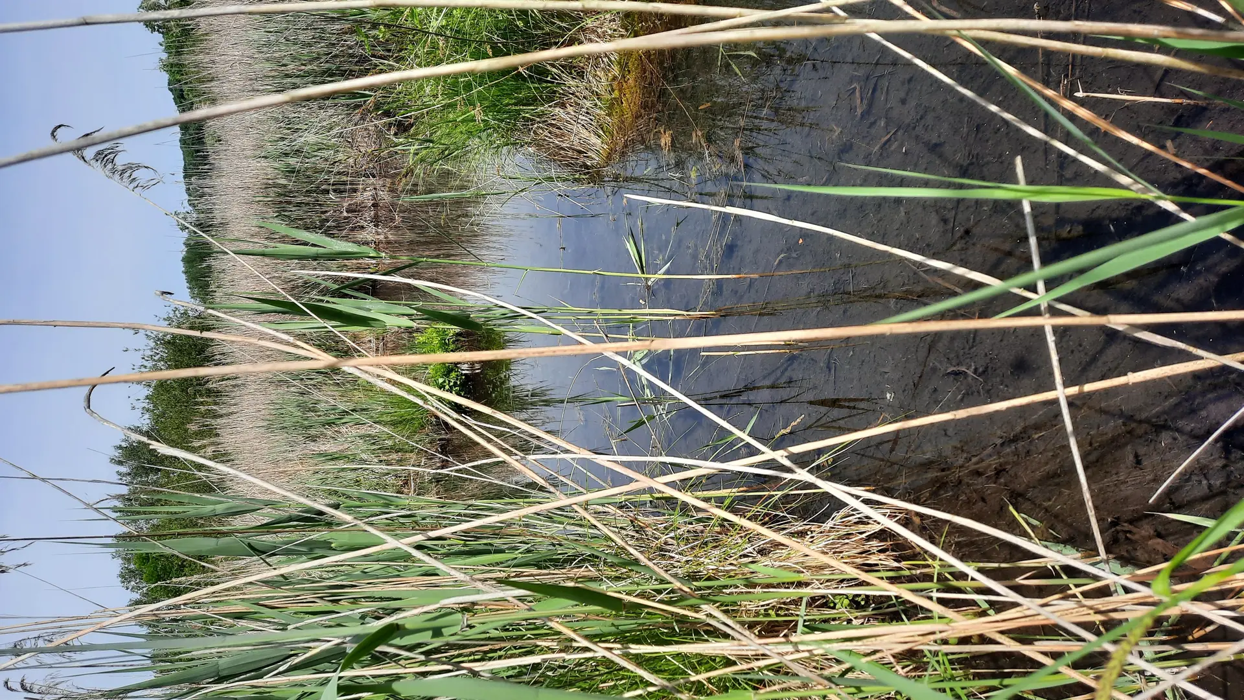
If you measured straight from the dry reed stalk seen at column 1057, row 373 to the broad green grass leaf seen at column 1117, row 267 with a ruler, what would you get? 32.5 cm
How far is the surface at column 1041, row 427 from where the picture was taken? 137.8 cm
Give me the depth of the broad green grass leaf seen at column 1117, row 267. 69.4 cm
